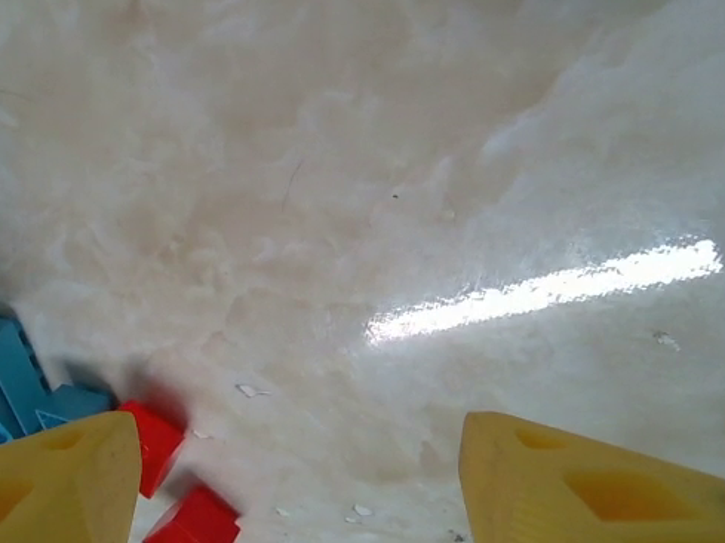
* **gap fingertips the blue brick near (70, 402):** 23.1 cm
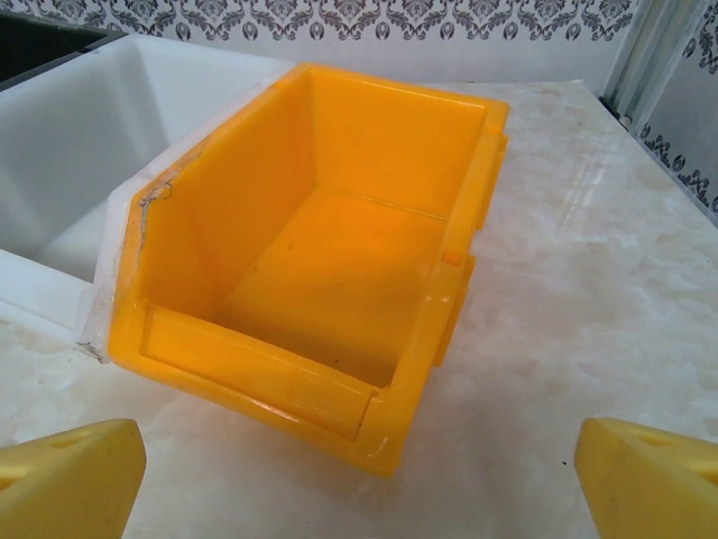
* **gap fingertips the orange bin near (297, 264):** 16.5 cm
